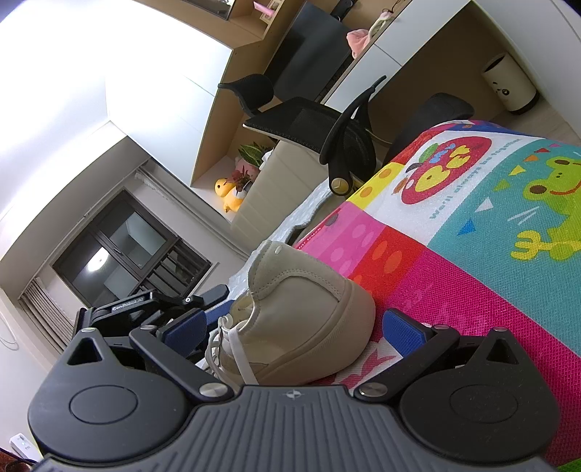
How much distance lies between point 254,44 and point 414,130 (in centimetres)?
110.9

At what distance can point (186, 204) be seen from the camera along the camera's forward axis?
307.7 centimetres

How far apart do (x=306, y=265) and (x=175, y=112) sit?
2021mm

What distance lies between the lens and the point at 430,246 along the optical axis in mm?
188

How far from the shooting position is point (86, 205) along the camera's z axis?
238.1 cm

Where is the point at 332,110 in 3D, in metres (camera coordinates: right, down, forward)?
(0.156, -0.563, 1.007)

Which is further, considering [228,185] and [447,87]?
[228,185]

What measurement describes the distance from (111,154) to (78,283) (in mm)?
1489

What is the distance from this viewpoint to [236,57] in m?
1.232

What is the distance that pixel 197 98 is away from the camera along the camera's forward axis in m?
1.509

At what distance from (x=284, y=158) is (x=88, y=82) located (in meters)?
2.051

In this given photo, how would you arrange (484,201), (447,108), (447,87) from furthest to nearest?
1. (447,87)
2. (447,108)
3. (484,201)

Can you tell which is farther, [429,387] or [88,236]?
[88,236]

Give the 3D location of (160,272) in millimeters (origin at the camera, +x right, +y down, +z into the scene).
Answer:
(-1516, 276, 2821)

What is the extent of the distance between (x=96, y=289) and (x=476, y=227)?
3.323 m

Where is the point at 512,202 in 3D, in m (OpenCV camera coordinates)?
(0.140, -0.029, 0.131)

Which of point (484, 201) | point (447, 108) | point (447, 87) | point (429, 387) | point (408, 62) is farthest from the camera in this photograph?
point (447, 87)

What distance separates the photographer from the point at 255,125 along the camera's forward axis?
745 mm

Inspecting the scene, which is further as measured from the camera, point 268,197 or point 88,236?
point 88,236

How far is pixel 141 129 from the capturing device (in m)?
2.045

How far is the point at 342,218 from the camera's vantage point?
39.3cm

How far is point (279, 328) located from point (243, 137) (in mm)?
2307

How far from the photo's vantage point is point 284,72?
1.489 meters
